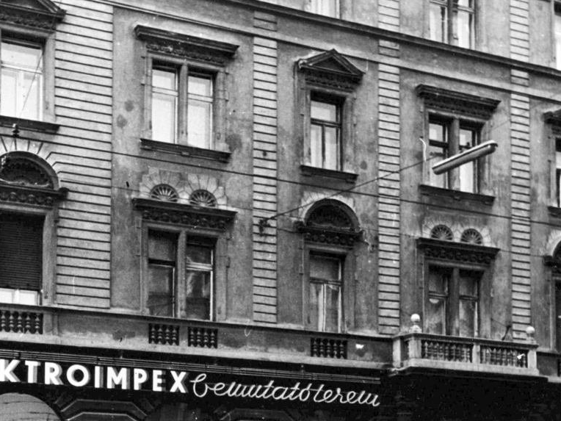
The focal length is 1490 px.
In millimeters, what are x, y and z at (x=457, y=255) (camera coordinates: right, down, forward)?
(4861, 1235, 40975)

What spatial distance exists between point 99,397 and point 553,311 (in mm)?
14230

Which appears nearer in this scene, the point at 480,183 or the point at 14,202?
the point at 14,202

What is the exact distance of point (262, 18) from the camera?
126ft

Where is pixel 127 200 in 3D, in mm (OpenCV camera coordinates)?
(-3663, -247, 36122)

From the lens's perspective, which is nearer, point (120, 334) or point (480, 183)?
point (120, 334)

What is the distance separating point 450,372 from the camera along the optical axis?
126 ft

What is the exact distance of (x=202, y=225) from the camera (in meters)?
37.0

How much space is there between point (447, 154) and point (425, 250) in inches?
114

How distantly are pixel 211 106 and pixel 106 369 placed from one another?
7325 millimetres

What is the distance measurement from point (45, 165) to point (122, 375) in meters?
5.20

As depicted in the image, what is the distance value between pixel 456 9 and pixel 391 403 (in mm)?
11376

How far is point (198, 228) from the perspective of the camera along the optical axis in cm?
3697

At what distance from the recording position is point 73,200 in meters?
35.3

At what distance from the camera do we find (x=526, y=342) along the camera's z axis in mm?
40125

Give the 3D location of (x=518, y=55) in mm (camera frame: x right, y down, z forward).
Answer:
(6875, -4490, 42971)

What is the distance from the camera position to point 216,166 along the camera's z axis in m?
37.4

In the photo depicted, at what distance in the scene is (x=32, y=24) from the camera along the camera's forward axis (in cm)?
3527

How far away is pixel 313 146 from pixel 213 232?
13.3ft

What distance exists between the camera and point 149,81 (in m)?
36.8
